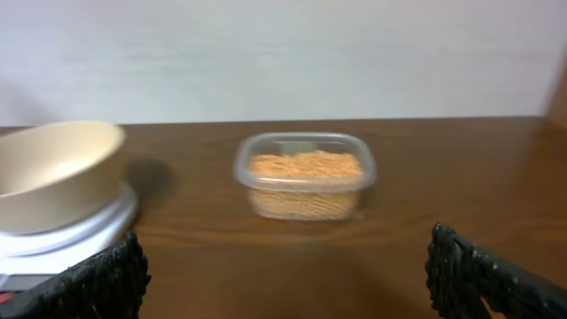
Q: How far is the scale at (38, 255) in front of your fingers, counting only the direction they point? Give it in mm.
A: 149 millimeters
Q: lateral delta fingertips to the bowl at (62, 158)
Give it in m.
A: Left: 0.290 meters
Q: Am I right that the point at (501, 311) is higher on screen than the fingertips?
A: No
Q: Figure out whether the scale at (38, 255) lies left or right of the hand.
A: Left
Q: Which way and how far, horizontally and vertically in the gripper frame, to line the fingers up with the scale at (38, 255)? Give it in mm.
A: Left: 247 millimeters, down: 139 millimeters
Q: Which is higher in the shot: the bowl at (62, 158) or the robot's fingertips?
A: The bowl at (62, 158)
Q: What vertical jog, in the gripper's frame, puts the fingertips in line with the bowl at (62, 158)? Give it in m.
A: Down: 0.085 meters
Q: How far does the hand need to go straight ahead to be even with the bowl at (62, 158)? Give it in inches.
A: 10.5 inches
